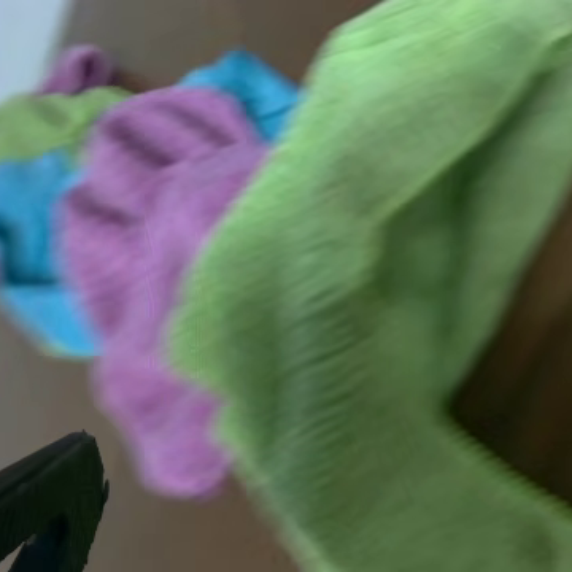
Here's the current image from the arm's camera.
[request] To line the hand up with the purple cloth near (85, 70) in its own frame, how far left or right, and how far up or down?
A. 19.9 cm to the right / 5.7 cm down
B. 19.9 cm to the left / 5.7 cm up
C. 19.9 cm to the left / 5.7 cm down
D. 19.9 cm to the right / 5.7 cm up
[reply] B.
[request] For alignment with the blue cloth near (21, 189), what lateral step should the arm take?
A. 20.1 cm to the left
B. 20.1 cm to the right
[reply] A.
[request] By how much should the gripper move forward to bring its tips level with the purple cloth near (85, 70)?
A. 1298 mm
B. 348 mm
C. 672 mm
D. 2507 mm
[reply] B.
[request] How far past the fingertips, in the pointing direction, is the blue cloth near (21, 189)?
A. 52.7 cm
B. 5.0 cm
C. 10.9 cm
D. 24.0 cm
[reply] D.
